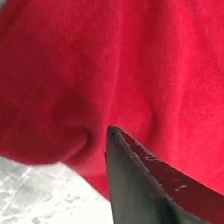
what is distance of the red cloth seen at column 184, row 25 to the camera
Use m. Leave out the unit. 0.200
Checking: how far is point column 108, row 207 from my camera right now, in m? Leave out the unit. 0.268
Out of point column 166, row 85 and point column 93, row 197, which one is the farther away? point column 93, row 197
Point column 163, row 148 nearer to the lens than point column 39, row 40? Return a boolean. False
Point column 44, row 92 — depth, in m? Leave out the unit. 0.176
